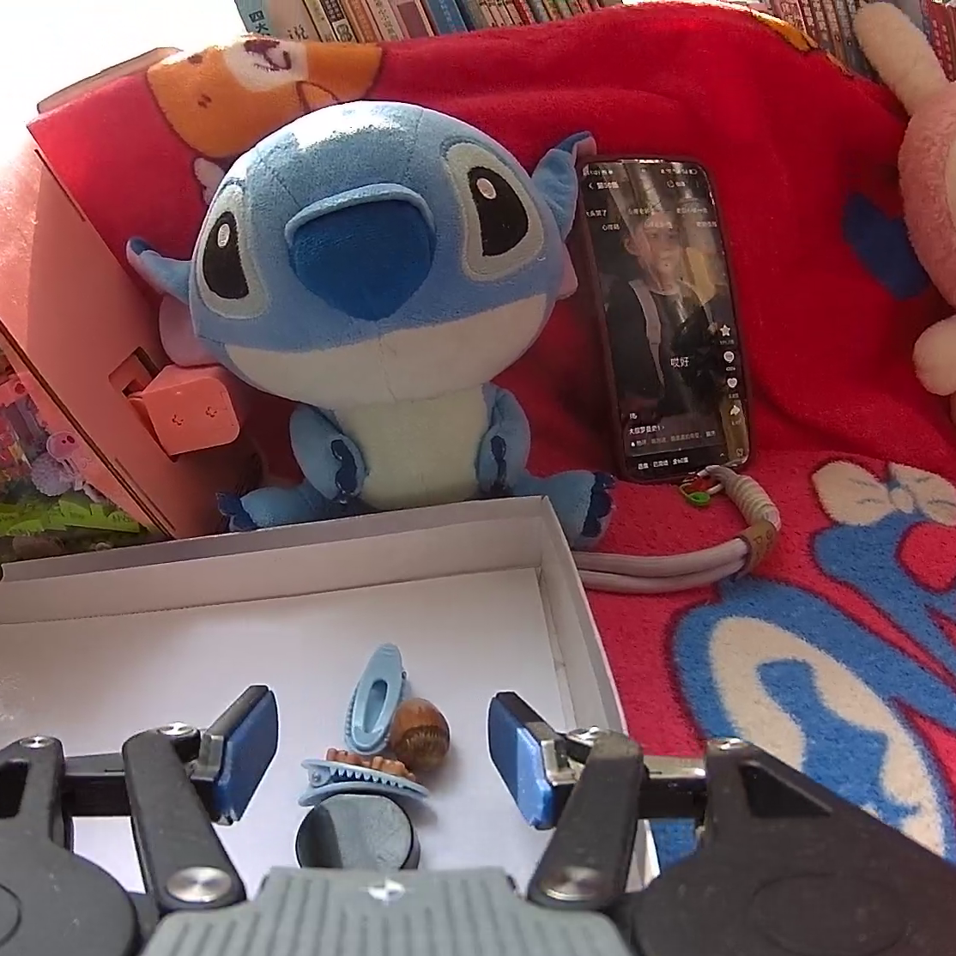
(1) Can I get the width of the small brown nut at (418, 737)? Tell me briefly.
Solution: 1.8 cm, roughly.
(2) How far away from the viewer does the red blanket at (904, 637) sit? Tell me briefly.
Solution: Somewhere near 17.8 cm.
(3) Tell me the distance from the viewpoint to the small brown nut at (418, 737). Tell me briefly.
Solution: Around 17.7 cm.
